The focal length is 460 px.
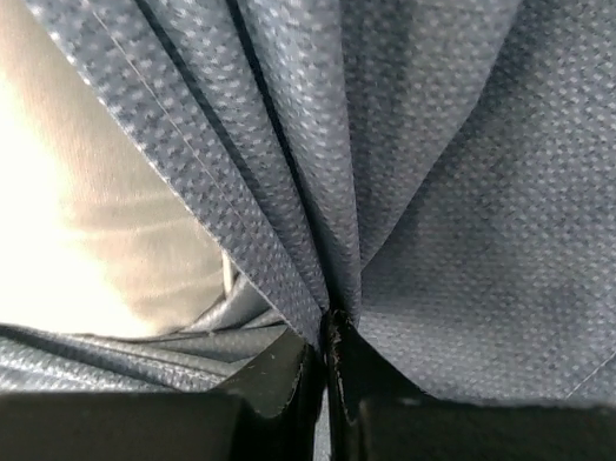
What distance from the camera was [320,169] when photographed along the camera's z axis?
0.100 m

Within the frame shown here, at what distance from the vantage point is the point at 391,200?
0.119 metres

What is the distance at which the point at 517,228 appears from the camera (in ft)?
0.389

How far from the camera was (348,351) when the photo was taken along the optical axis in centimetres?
9.8

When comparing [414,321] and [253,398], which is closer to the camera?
[253,398]

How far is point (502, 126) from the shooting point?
0.114 m

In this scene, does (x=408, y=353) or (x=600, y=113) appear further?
(x=408, y=353)

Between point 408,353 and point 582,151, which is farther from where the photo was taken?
point 408,353

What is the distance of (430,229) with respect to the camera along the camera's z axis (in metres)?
0.130

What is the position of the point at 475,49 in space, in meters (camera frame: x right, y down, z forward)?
(0.036, -0.038, 0.097)

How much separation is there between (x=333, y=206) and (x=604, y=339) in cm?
7.8

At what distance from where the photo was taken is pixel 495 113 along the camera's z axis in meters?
0.114

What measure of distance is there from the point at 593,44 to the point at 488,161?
34 mm

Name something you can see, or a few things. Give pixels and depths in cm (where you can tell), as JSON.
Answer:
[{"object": "white pillow", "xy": [65, 215]}, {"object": "pillowcase", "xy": [489, 192], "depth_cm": 12.0}]

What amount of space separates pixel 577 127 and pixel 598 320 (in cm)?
4.9

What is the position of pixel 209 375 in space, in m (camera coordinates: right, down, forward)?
(-0.037, 0.054, 0.173)

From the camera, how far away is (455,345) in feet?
0.430
